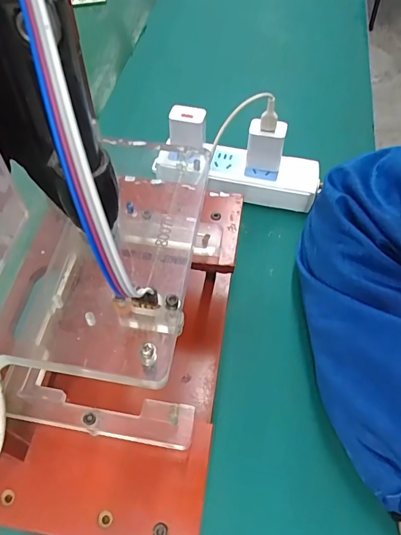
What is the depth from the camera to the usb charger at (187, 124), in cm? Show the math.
Edges: (187, 105), (187, 148)
True size across the view ~ 4.5 cm
Size in the image = 148 - 105 = 43 px
Focal length ~ 410 px
Depth = focal length * true size / size in the image = 410 * 4.5 / 43 = 42.9 cm
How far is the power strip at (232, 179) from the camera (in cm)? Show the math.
Edges: (154, 160), (318, 188)
True size across the view ~ 18.1 cm
Size in the image = sqrt((318 - 154)**2 + (188 - 160)**2) = 166 px
Depth = focal length * true size / size in the image = 410 * 18.1 / 166 = 44.7 cm
